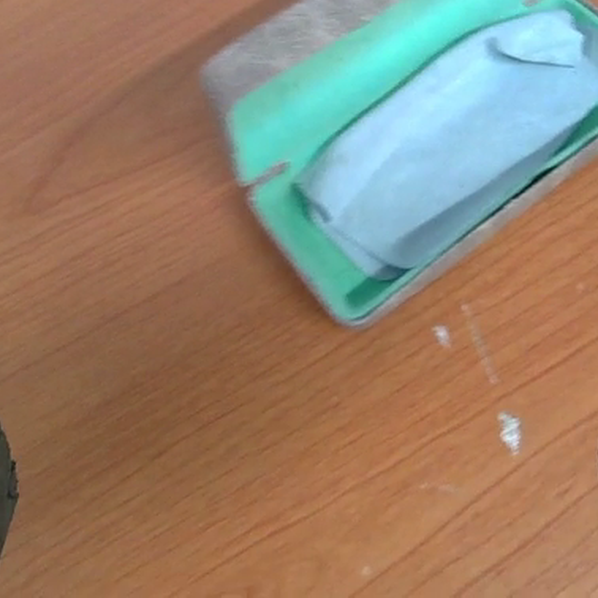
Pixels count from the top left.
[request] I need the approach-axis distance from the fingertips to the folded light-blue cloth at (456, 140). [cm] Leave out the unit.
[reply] 16.9
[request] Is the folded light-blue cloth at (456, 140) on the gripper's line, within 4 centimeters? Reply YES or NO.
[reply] NO
